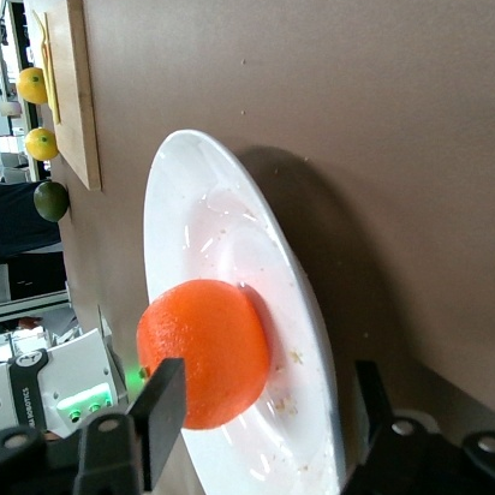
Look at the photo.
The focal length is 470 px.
Q: 0.03 m forward along the gripper axis — would that still leave it short of the orange at 203,321? Answer in JSON.
A: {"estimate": true}
Q: Does the extended centerline of the gripper come within 0.03 m of the white plate at 210,227? Answer in JSON.
A: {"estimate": false}
Q: How much distance separates the camera from the white plate at 210,227, in m? Answer in JSON.
A: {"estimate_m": 0.264}
Q: How big is the sideways gap from the hand to the orange at 203,321, and which way, in m? Answer in JSON. Positive means right.
A: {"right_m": -0.035}
